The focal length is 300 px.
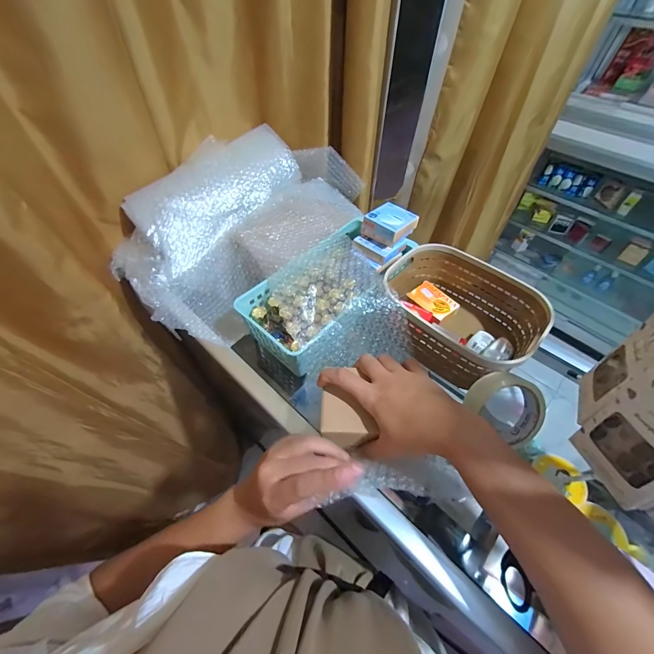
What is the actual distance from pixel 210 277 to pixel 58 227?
0.710 feet

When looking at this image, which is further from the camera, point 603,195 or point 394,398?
point 603,195

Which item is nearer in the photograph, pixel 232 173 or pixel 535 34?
pixel 232 173

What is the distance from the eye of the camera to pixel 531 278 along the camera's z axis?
1682mm

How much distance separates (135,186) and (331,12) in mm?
449

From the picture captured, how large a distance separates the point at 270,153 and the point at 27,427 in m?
0.678

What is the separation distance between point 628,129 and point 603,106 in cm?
13.9

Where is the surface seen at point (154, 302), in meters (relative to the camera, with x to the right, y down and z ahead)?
(-0.312, -0.043, 0.544)

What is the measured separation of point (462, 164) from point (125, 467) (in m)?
1.320

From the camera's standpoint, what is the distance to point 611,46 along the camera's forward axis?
4.150 ft

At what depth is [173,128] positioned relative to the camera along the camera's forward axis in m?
0.552

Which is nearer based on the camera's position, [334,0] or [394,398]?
[394,398]

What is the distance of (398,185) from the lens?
1.011m

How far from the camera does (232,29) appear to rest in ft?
1.635

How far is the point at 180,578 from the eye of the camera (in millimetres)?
230

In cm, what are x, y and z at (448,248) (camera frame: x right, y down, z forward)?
(19.2, -12.4, 47.4)

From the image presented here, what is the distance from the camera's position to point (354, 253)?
1.578 feet

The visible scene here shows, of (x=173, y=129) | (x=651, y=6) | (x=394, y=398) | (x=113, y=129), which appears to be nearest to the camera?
(x=394, y=398)

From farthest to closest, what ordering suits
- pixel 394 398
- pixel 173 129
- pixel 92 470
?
pixel 92 470 → pixel 173 129 → pixel 394 398

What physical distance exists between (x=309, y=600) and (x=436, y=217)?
1157 mm

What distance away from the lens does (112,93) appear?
1.465 ft

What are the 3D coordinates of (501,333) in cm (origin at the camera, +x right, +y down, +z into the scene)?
(28.3, 1.1, 48.7)

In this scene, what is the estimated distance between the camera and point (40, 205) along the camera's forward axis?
0.400 metres
